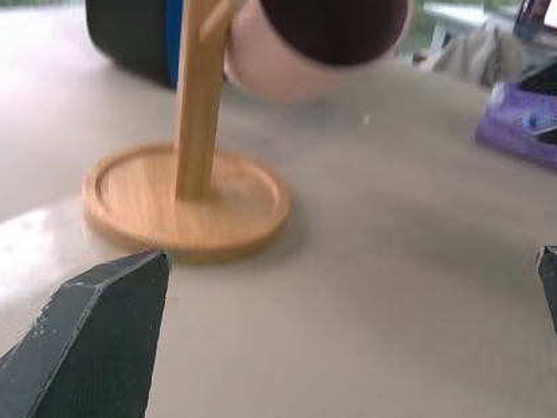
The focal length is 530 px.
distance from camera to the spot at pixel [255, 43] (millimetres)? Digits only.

234

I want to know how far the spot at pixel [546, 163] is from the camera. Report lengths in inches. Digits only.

19.2

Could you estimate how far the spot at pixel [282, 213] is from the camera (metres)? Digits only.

0.313

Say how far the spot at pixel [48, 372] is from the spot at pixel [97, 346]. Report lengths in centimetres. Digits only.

0.9

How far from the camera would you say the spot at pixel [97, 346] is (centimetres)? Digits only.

7.1

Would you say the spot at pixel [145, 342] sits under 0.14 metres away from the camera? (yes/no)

Yes

